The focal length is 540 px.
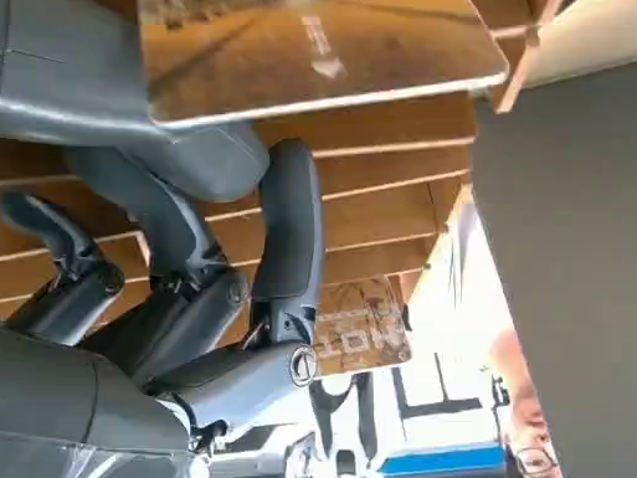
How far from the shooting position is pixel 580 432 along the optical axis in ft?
0.883

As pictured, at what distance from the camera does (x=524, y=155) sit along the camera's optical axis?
1.192 ft

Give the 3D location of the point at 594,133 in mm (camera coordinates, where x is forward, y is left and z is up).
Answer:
(362, -175, 67)

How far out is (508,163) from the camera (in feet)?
1.191

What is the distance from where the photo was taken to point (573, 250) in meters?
0.322

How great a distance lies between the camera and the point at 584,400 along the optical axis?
0.277m

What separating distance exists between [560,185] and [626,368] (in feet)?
0.383

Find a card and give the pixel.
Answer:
(317,27)

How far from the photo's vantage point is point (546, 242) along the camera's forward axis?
12.89 inches

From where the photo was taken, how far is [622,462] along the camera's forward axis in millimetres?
259

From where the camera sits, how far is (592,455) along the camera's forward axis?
10.35 inches

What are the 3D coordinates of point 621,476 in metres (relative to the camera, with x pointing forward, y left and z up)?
(0.256, -0.137, -0.108)
